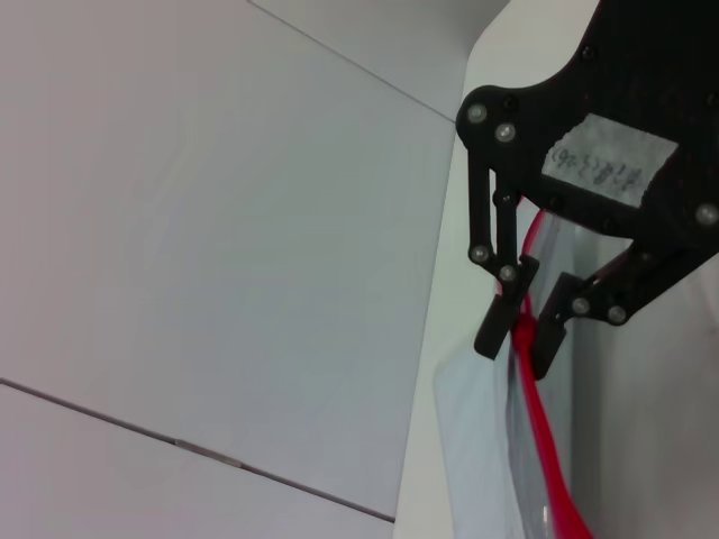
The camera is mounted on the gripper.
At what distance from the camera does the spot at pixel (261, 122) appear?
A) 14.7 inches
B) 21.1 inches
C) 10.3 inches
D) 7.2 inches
B)
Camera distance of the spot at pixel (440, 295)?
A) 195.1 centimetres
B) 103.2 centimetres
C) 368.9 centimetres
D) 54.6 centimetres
D)
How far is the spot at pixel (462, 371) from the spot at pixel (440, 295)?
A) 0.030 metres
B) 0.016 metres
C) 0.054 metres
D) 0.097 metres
D)
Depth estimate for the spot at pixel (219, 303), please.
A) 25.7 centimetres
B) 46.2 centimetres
B)
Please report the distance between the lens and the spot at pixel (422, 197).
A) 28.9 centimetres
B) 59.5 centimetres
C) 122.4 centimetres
B)
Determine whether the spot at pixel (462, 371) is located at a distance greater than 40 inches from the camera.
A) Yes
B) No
B)
